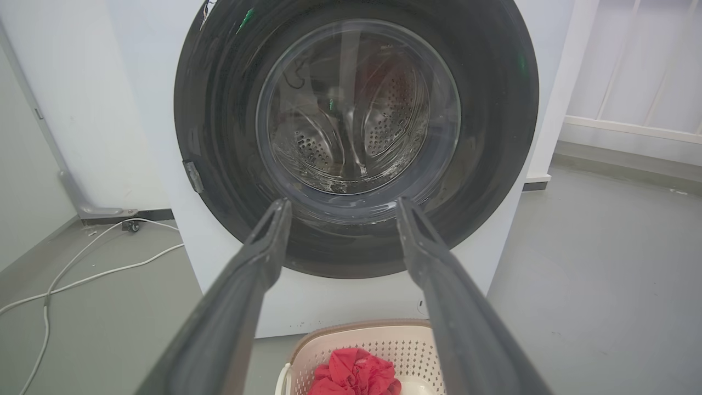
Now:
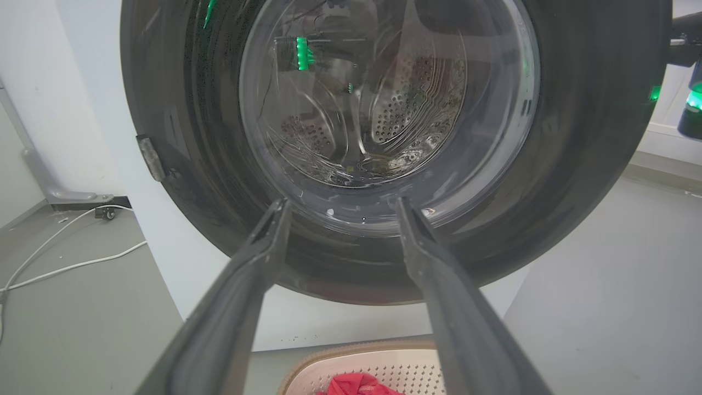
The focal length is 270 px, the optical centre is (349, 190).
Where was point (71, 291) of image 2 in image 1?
[106, 293]
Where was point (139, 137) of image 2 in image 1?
[185, 161]
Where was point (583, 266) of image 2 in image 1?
[563, 260]
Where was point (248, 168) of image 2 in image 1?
[263, 181]
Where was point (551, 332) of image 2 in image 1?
[529, 317]
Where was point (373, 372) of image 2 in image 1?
[366, 347]
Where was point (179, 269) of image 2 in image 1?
[209, 263]
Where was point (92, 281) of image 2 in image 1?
[124, 284]
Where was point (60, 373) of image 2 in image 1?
[102, 361]
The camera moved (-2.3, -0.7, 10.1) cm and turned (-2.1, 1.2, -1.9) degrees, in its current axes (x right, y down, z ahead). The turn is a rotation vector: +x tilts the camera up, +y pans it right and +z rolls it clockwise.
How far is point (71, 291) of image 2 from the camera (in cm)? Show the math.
Same point in image 1: (106, 293)
Lens distortion: too large to triangulate
Depth: about 66.2 cm
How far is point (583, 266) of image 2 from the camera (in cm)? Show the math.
Same point in image 1: (563, 260)
Lens distortion: too large to triangulate
Depth: about 76.4 cm
